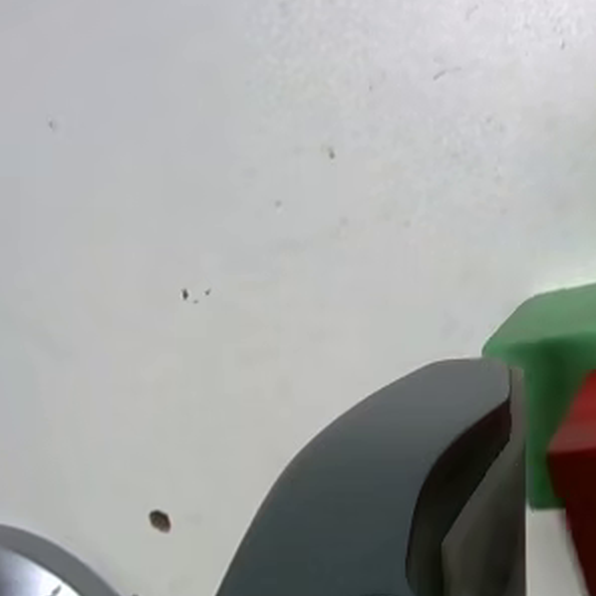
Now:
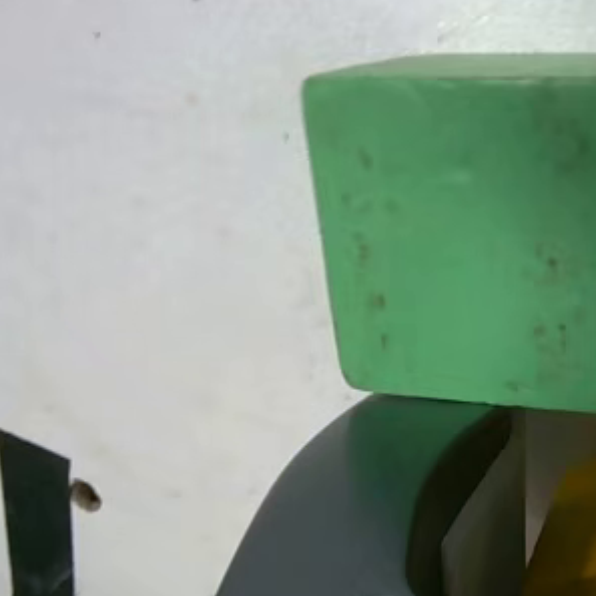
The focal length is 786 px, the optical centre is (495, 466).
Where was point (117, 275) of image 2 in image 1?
[323, 347]
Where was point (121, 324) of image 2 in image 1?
[332, 382]
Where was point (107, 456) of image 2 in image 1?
hidden
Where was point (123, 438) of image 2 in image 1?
hidden
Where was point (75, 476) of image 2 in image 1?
hidden
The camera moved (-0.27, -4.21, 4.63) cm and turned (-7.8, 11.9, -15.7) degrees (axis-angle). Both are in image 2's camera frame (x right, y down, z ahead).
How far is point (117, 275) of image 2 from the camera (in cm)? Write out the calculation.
Same point in image 1: (323, 347)
Lens distortion: small
With the camera's turn undone = (323, 347) rotated by (7.8, -11.9, 15.7) degrees = (193, 152)
Parallax in y = 152 - 275 = -123 px
Pixels from centre = 152 - 466 = -314 px
Depth = (focal length * move down - pixels from centre * move ahead) / parallax = (786 * (-4.21) - (-314) * 4.63) / (-123) = (-3309.06 - (-1453.82)) / (-123) = -1855.24 / (-123) = 15.1 cm
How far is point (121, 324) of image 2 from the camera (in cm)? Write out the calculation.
Same point in image 1: (332, 382)
Lens distortion: small
With the camera's turn undone = (332, 382) rotated by (7.8, -11.9, 15.7) degrees = (194, 194)
Parallax in y = 194 - 324 = -130 px
Pixels from centre = 194 - 466 = -272 px
Depth = (focal length * move down - pixels from centre * move ahead) / parallax = (786 * (-4.21) - (-272) * 4.63) / (-130) = (-3309.06 - (-1259.36)) / (-130) = -2049.7 / (-130) = 15.8 cm
